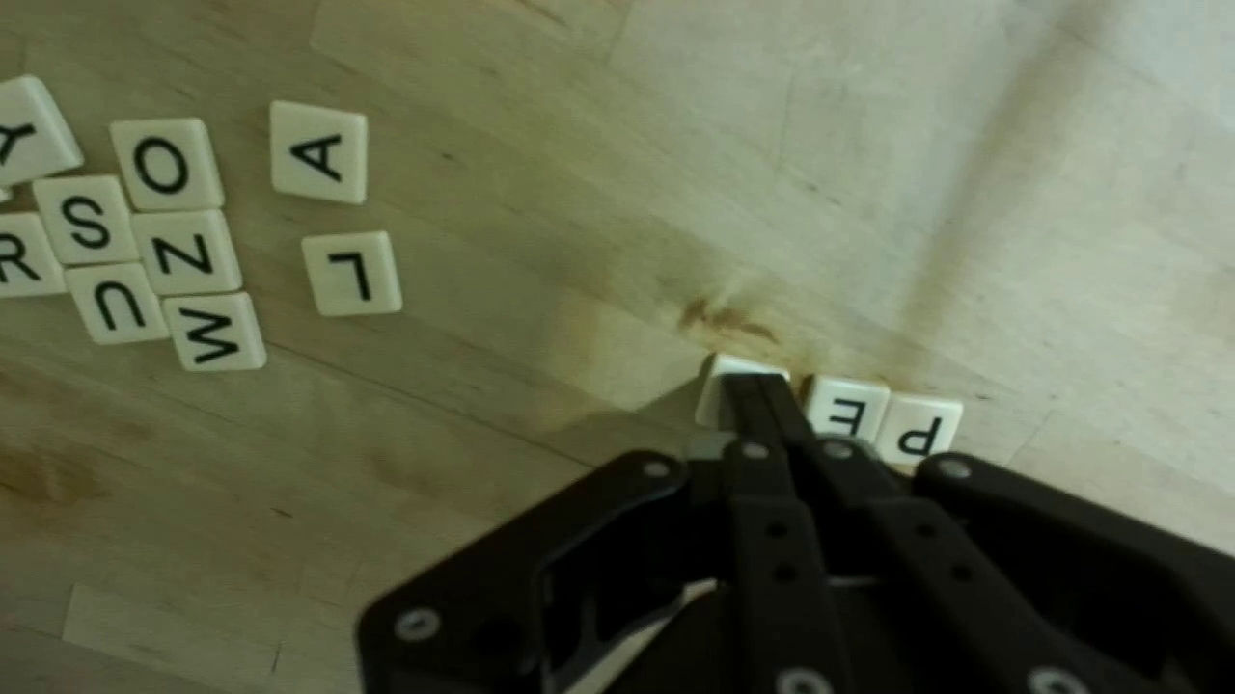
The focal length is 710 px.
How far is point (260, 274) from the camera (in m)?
0.162
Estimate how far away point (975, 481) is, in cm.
11.5
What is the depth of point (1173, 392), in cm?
17.4
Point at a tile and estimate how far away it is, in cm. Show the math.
Location: (349, 258)
Endpoints: (310, 278), (396, 270)
Span in pixels = √((396 - 310)² + (278 - 270)²) = 86 px
Actual span ≈ 2.0 cm
Depth = focal length × actual span / span in pixels = 710 × 2.0 / 86 = 16.5 cm
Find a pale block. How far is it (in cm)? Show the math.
Location: (83, 208)
Endpoints: (76, 177), (92, 263)
Span in pixels = √((92 - 76)² + (263 - 177)²) = 87 px
Actual span ≈ 1.9 cm
Depth = focal length × actual span / span in pixels = 710 × 1.9 / 87 = 15.5 cm
